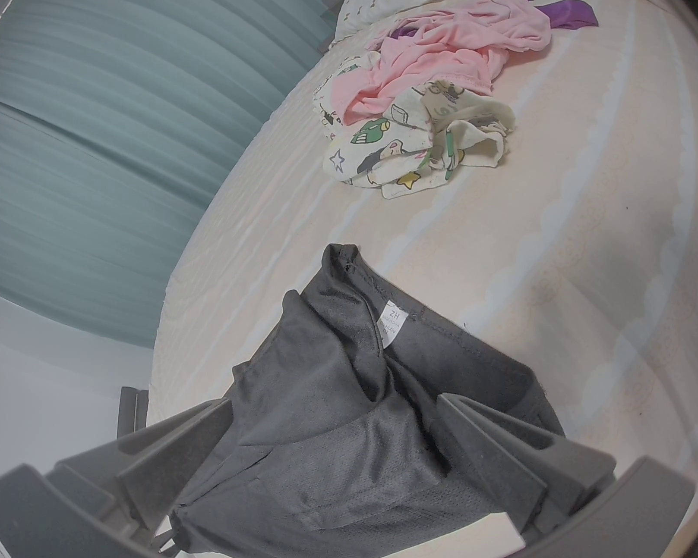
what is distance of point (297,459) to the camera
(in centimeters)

14.4 centimetres

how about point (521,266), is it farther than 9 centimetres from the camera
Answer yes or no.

Yes

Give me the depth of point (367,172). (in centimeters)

20.7 centimetres

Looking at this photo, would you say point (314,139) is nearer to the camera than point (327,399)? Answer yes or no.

No

